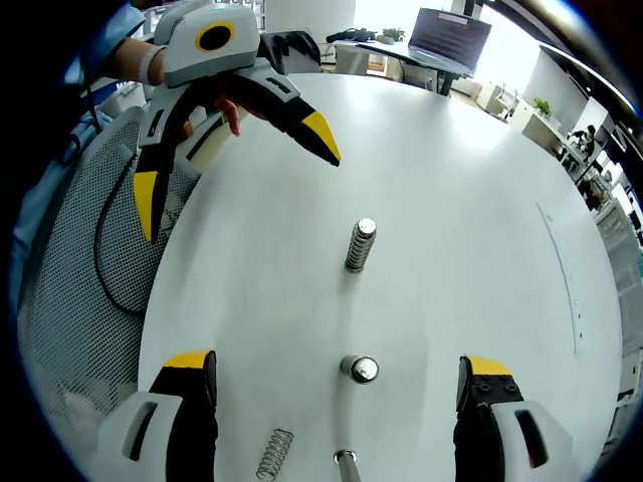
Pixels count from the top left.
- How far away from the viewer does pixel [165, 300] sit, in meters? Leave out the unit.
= 0.155
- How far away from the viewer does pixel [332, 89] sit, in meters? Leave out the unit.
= 0.374
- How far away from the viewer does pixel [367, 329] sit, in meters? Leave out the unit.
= 0.157
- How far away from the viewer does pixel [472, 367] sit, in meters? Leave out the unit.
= 0.079
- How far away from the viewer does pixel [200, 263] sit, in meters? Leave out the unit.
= 0.175
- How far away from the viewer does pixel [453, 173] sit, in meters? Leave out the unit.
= 0.254
